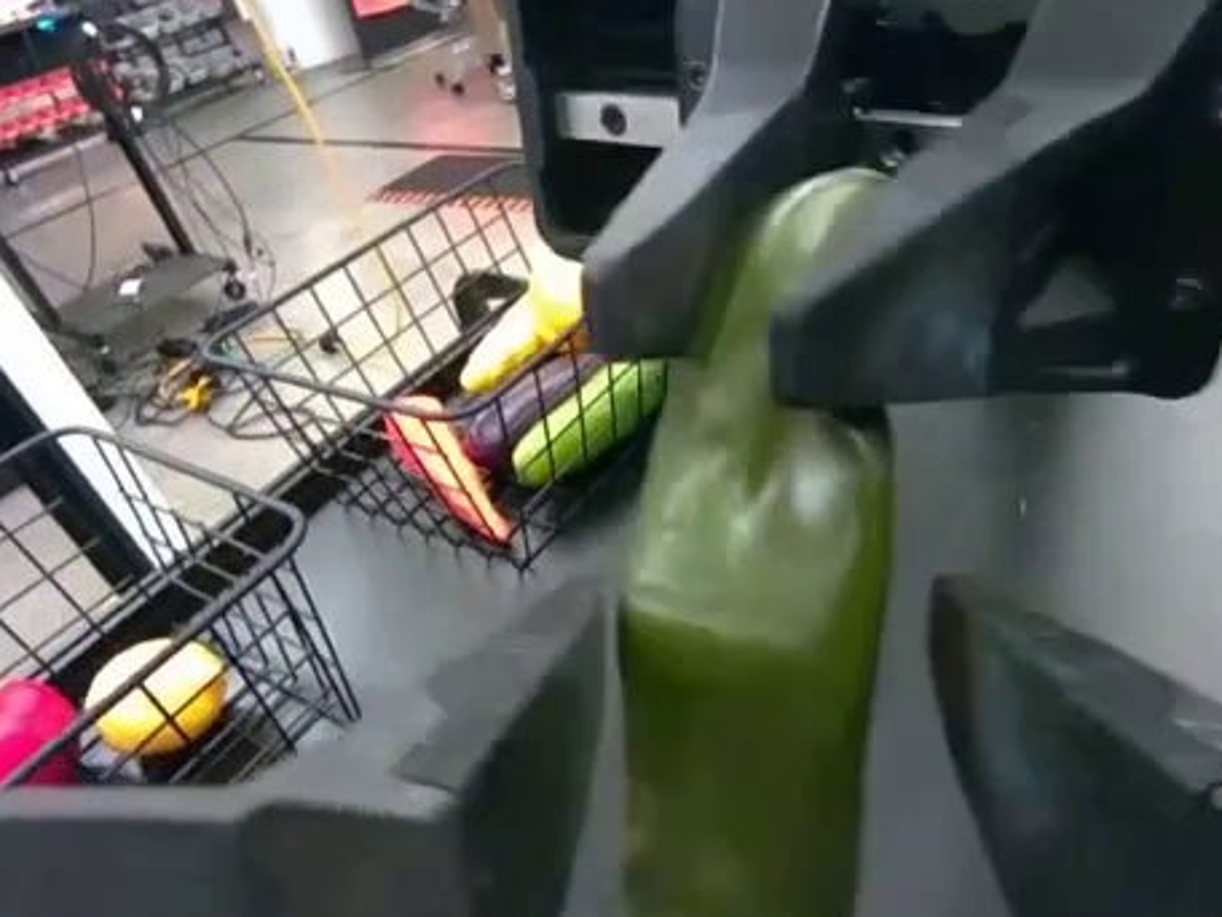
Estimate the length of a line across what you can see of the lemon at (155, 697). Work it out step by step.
True span ~ 6.1 cm
Edge pixels: (97, 727), (224, 663)
Span in pixels = sqrt((224 - 97)**2 + (727 - 663)**2) = 142 px
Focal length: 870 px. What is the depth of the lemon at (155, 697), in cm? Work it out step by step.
Distance = focal length * true span / span in pixels = 870 * 6.1 / 142 = 37.4 cm
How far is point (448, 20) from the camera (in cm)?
523.5
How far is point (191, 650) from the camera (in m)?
0.405
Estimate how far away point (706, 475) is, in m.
0.098
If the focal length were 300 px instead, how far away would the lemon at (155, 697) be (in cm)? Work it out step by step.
Distance = focal length * true span / span in pixels = 300 * 6.1 / 142 = 12.9 cm
